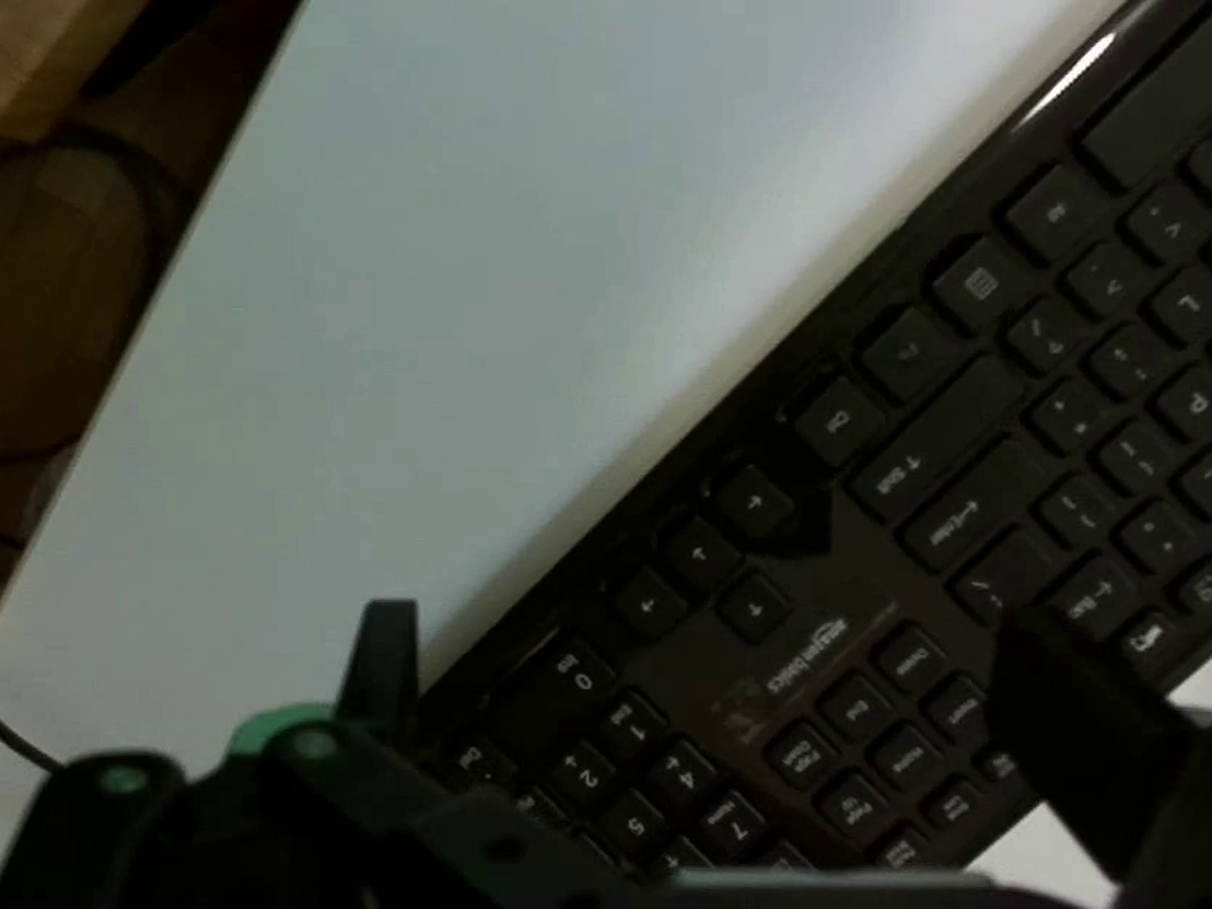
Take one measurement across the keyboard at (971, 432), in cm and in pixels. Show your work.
Actual span ≈ 13.4 cm
Opposite edges: (834, 292), (1198, 664)
Span in pixels = √((1198 - 834)² + (664 - 292)²) = 520 px
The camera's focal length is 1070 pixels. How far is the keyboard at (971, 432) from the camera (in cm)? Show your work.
Depth = focal length · actual span / span in pixels = 1070 · 13.4 / 520 = 27.6 cm
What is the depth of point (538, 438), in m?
0.29
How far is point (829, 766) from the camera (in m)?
0.28
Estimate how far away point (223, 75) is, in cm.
101.7
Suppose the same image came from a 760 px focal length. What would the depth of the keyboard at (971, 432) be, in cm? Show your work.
Depth = focal length · actual span / span in pixels = 760 · 13.4 / 520 = 19.6 cm
